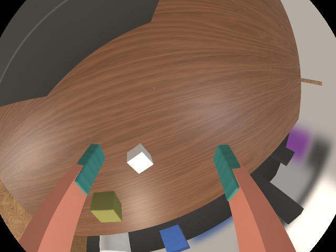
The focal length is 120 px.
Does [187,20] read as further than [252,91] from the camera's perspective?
No

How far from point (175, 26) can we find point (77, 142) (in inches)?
5.70

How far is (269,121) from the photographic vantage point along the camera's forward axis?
0.580 ft

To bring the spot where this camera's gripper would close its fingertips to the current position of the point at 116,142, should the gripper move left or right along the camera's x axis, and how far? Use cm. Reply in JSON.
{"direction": "left", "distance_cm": 4.0}

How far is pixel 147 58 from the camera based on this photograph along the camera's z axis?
0.291ft

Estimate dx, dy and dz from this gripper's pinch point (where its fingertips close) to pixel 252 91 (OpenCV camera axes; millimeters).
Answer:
(132, -72, 50)

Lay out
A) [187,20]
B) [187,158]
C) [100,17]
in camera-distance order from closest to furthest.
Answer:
[100,17] < [187,20] < [187,158]

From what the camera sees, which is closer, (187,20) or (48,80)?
(48,80)

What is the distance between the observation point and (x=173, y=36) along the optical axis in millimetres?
88

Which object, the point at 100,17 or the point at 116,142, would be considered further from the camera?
the point at 116,142

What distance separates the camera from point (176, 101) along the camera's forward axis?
0.108 m

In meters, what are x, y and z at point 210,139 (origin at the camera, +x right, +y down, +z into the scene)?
(0.051, 0.016, 0.135)

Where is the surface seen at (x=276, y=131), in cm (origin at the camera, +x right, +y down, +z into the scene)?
(27.1, 1.4, 20.5)

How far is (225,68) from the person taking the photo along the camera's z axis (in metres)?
0.113

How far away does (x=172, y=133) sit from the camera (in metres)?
0.117

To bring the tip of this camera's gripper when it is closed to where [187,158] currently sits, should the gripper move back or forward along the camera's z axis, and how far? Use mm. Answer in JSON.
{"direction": "forward", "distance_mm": 46}

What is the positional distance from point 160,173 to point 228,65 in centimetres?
14.9

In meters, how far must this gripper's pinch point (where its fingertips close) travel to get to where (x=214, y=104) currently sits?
0.083

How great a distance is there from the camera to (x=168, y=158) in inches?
4.90

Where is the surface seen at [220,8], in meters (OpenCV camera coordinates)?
(0.067, -0.151, 0.086)

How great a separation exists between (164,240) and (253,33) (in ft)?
9.340

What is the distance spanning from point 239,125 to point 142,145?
132 millimetres

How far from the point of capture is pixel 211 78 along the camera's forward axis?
0.366 feet

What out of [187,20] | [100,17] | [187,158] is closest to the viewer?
[100,17]

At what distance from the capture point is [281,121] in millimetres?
204

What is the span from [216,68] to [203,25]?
53 millimetres

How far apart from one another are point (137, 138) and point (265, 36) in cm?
27.0
